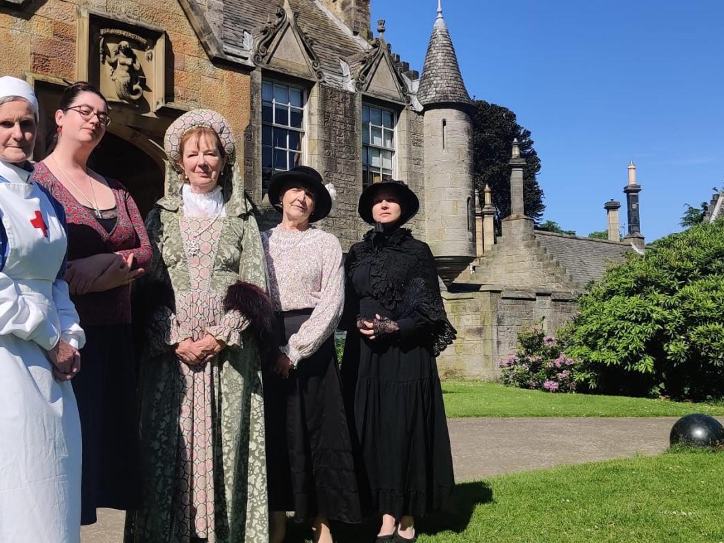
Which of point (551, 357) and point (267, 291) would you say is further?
point (551, 357)

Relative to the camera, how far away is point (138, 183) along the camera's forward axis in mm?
11286

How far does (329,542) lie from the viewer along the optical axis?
4402 millimetres

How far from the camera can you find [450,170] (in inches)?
740

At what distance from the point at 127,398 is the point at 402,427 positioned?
1.70 meters

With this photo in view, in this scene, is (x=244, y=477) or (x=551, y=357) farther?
(x=551, y=357)

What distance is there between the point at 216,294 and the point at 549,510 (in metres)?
2.81

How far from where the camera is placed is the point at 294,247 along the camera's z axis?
4.50m

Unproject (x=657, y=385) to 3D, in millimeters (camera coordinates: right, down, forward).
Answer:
(5653, 2191, 14715)

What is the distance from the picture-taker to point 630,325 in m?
14.3

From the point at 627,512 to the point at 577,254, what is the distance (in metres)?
28.1

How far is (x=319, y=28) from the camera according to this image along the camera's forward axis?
19.0m

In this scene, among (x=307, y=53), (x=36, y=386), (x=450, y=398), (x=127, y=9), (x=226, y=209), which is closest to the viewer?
(x=36, y=386)

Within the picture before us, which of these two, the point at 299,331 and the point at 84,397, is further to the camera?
the point at 299,331

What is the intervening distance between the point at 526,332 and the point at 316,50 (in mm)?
8043

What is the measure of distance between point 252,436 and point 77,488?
1.09 m

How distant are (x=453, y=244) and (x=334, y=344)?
1478 cm

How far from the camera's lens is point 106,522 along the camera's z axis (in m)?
5.18

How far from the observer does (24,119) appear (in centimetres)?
305

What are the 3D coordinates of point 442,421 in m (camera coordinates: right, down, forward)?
(0.51, 0.94, 4.88)

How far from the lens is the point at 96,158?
1163cm

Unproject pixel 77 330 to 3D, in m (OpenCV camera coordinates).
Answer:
(-1.07, 0.22, 3.01)

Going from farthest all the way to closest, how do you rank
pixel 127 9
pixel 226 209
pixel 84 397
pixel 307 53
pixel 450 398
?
pixel 307 53, pixel 450 398, pixel 127 9, pixel 226 209, pixel 84 397
